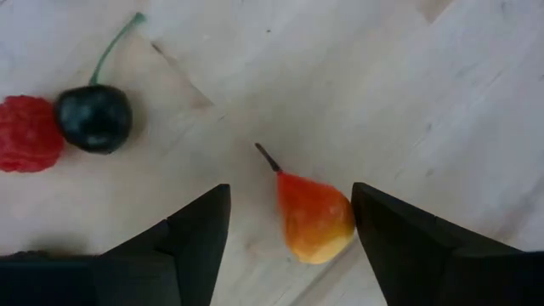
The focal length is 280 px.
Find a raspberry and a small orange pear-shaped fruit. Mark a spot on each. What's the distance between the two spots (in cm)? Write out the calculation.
Raspberry: pixel (31, 137), depth ~ 9.0 cm
Small orange pear-shaped fruit: pixel (316, 212), depth ~ 9.7 cm
Offset across the image ~ 9.8 cm
Depth offset = 9.7 - 9.0 = 0.7 cm
Straight-line distance = sqrt(offset across the image**2 + depth offset**2) = sqrt(9.8**2 + 0.7**2) = 9.8 cm
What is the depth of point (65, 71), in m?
0.10
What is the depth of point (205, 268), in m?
0.08
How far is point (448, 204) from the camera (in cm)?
13.3
